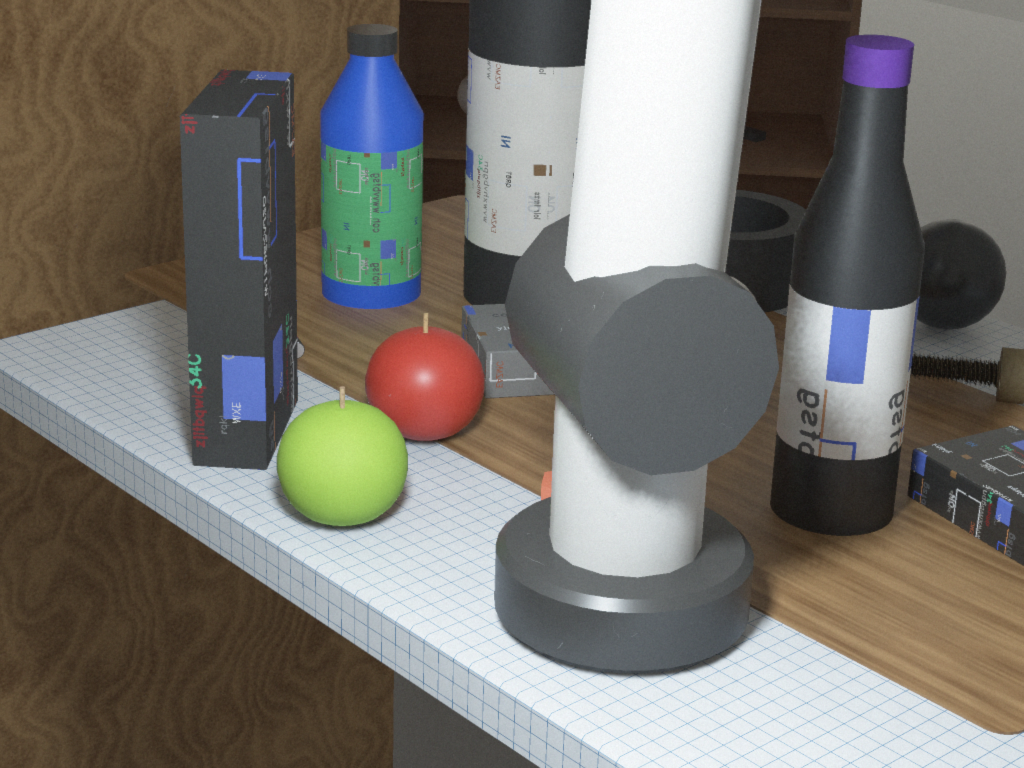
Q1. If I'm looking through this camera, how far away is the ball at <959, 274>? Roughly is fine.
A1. roughly 1156 millimetres

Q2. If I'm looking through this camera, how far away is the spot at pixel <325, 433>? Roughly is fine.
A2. roughly 903 millimetres

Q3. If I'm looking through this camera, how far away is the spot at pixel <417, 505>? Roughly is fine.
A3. roughly 954 millimetres

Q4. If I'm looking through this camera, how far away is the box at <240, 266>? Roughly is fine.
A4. roughly 943 millimetres

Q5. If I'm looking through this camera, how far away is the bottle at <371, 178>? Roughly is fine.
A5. roughly 1163 millimetres

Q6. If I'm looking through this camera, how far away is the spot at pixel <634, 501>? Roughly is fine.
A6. roughly 805 millimetres

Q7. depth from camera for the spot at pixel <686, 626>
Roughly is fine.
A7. roughly 807 millimetres

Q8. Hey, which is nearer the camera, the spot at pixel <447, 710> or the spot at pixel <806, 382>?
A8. the spot at pixel <806, 382>

